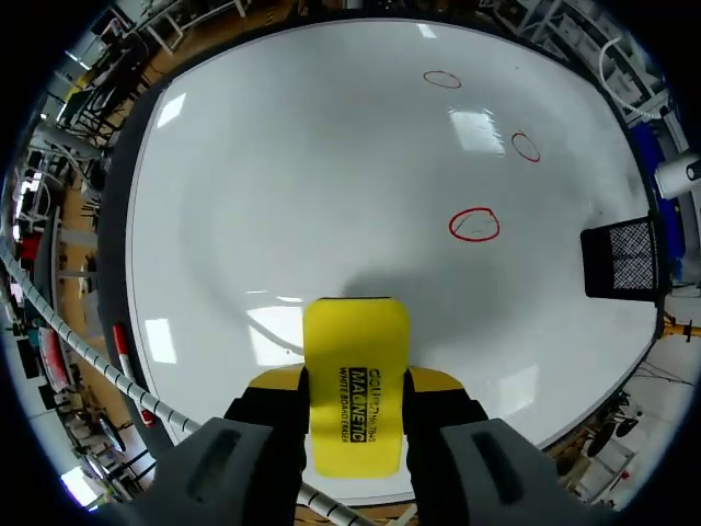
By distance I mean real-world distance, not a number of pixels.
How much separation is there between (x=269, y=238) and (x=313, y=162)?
0.067 metres

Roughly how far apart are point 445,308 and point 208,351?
19.6 cm

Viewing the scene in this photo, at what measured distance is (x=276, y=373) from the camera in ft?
0.294

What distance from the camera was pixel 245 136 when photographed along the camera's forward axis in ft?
0.552

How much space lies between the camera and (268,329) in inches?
6.29

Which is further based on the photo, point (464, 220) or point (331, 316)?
point (464, 220)

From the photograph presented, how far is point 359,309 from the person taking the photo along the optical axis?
0.324 feet

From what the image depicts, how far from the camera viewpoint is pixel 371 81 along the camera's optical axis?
0.547 feet

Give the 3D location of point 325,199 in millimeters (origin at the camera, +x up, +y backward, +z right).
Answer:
(50, -162, -22)

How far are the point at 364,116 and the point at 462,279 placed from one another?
6.06 inches

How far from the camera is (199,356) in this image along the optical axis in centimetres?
16.1

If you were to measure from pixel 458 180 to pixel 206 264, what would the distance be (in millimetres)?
215

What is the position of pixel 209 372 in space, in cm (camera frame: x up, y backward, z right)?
(-9.2, -16.0, -13.0)

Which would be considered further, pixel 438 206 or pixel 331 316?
pixel 438 206

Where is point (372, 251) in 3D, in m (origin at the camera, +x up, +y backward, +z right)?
(0.012, -0.160, 0.012)

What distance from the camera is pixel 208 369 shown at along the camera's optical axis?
16.0 centimetres

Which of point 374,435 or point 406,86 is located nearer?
point 374,435

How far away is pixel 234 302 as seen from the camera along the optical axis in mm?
162

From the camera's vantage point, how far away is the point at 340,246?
161mm

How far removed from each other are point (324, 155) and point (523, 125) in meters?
0.209

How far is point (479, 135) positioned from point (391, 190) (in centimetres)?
10.5
